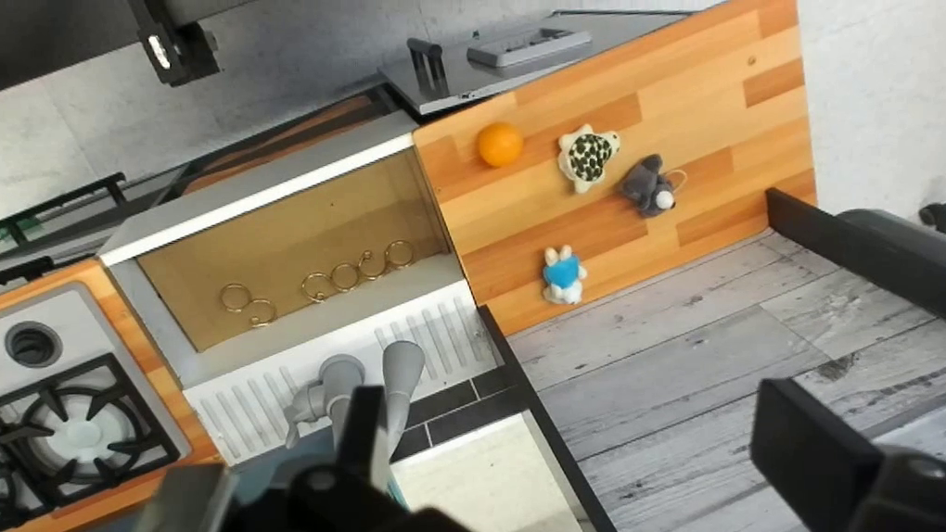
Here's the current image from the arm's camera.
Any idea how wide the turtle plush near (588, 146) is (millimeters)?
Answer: 69
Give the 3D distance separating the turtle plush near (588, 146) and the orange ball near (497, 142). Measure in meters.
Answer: 0.104
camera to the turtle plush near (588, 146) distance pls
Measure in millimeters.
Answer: 714
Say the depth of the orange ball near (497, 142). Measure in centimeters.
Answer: 67.8
